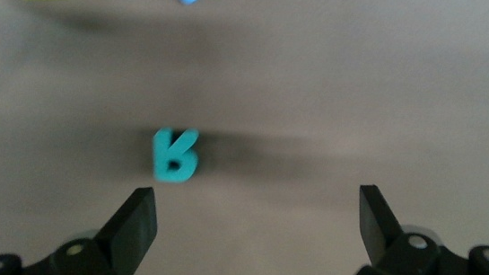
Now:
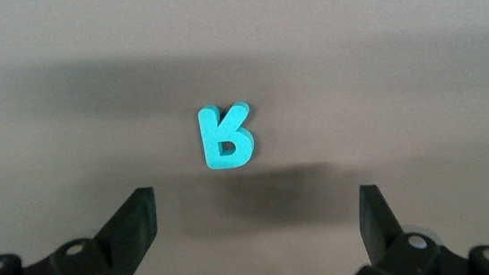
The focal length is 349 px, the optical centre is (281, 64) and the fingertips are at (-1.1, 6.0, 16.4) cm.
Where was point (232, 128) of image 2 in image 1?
[181, 150]
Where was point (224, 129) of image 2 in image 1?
[174, 151]
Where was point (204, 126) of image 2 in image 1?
[156, 147]
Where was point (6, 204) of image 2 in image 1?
out of view
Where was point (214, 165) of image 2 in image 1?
[160, 179]
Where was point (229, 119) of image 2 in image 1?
[179, 143]
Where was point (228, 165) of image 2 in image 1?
[172, 179]
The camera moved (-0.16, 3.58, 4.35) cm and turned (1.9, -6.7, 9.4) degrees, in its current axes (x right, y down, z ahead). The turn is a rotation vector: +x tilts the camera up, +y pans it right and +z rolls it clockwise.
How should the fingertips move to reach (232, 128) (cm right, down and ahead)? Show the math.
Same point in image 1: (181, 150)
Lens distortion: small
With the camera's turn undone = (181, 150) rotated by (-1.9, 6.7, -9.4) degrees = (239, 172)
Disparity in y = 172 − 128 = 44 px
Pixels from centre = 172 − 64 = 108 px
Depth = (focal length × move down − pixels from centre × move ahead) ÷ disparity = (349 × 3.58 − 108 × 4.35) ÷ 44 = (1249.42 − 469.8) ÷ 44 = 779.62 ÷ 44 = 17.7 cm
Right of the camera = (x − centre x) × depth ÷ focal length = (232 − 281) × 17.7 ÷ 349 = -2.5 cm
Down from the camera = (y − centre y) × depth ÷ focal length = (128 − 64) × 17.7 ÷ 349 = 3.2 cm
Offset = (right, down, depth) − fingertips = (-2.5, 3.2, 17.7) − (-1.1, 6.0, 16.4) = (-1.4, -2.8, 1.3) cm
Between the fingers? no
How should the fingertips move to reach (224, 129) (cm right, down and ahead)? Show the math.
Same point in image 1: (174, 151)
Lens distortion: small
With the camera's turn undone = (174, 151) rotated by (-1.9, 6.7, -9.4) degrees = (232, 174)
Disparity in y = 174 − 129 = 45 px
Pixels from centre = 174 − 64 = 110 px
Depth = (focal length × move down − pixels from centre × move ahead) ÷ disparity = (349 × 3.58 − 110 × 4.35) ÷ 45 = (1249.42 − 478.5) ÷ 45 = 770.92 ÷ 45 = 17.1 cm
Right of the camera = (x − centre x) × depth ÷ focal length = (224 − 281) × 17.1 ÷ 349 = -2.8 cm
Down from the camera = (y − centre y) × depth ÷ focal length = (129 − 64) × 17.1 ÷ 349 = 3.2 cm
Offset = (right, down, depth) − fingertips = (-2.8, 3.2, 17.1) − (-1.1, 6.0, 16.4) = (-1.7, -2.8, 0.7) cm
Between the fingers? no
